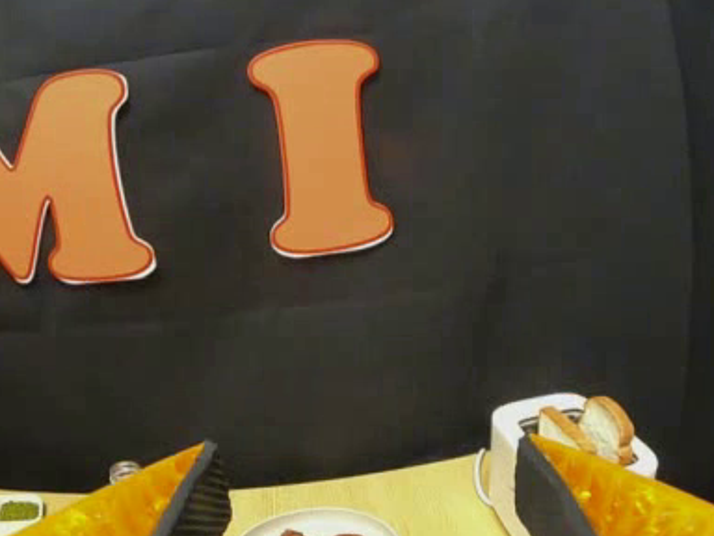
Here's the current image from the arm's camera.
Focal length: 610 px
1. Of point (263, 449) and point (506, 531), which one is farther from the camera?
Point (263, 449)
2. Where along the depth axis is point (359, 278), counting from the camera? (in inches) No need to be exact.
31 inches
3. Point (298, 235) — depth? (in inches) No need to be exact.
30 inches
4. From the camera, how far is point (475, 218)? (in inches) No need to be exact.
31 inches
